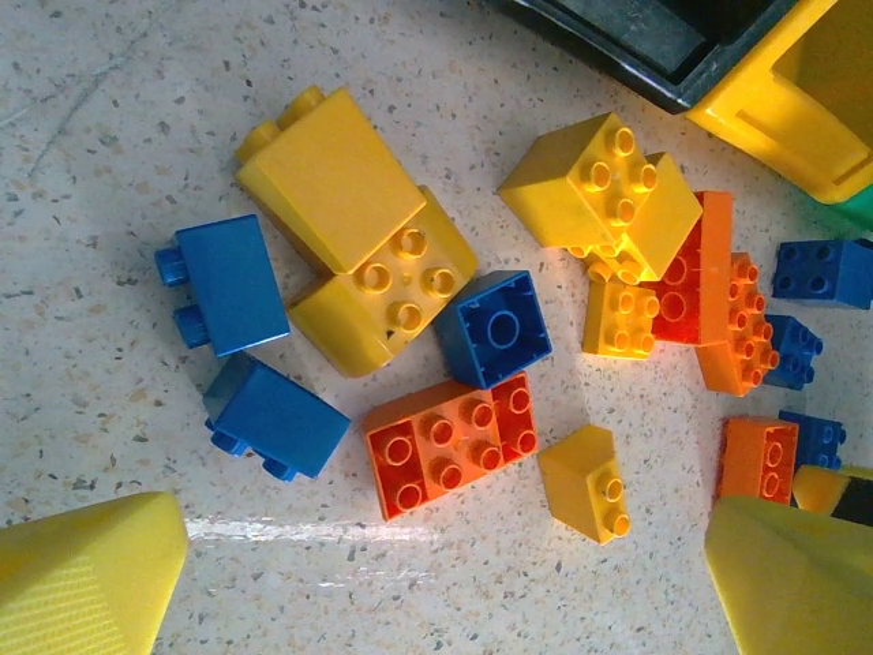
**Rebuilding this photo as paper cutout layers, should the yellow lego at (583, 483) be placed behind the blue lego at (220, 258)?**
yes

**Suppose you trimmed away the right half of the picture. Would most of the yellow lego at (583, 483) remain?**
no

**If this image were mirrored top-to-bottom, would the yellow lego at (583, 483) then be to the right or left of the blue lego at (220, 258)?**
right

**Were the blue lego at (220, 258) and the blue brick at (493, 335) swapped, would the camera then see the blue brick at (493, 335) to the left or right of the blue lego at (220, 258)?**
left

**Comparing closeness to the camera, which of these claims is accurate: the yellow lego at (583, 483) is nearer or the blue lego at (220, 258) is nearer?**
the blue lego is nearer

